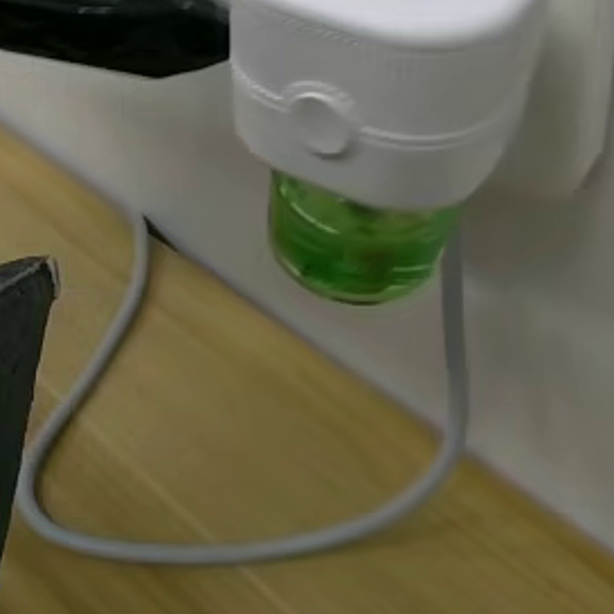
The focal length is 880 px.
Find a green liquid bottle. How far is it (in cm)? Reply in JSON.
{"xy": [354, 255], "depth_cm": 18.5}
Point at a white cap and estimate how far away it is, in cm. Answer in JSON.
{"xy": [387, 14], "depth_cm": 14.4}
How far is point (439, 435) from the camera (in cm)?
38.0
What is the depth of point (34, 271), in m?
0.10
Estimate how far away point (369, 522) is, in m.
0.35
